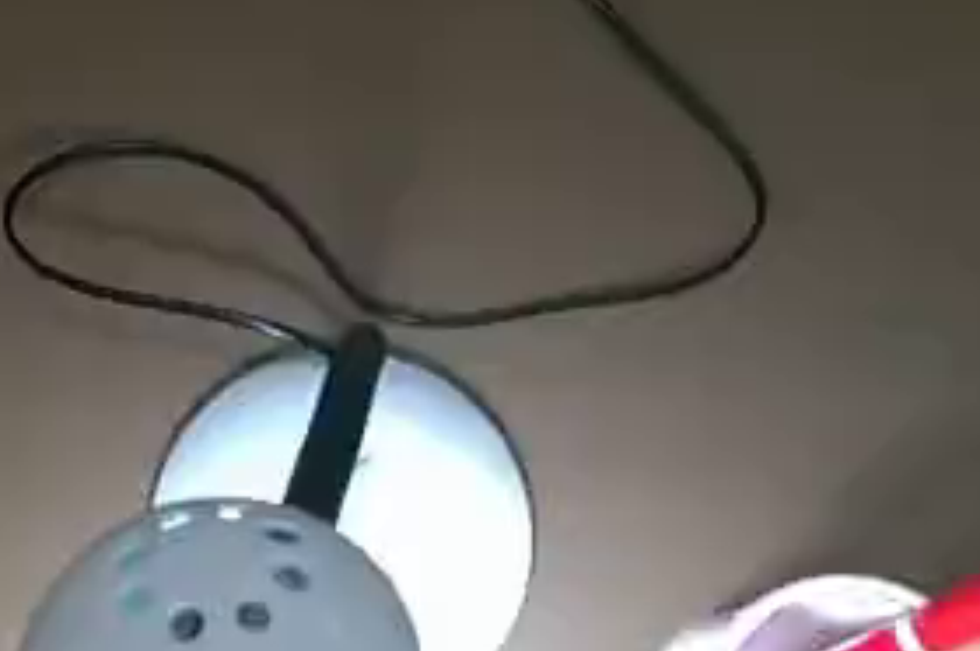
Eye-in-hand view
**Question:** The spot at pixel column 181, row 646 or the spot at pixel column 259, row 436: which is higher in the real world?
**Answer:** The spot at pixel column 181, row 646 is higher.

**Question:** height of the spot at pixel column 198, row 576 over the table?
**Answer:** It's 34.1 cm up.

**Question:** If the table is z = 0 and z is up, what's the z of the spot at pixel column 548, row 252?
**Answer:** Its height is 0.0 cm.

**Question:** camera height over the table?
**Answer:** It's 49.8 cm up.

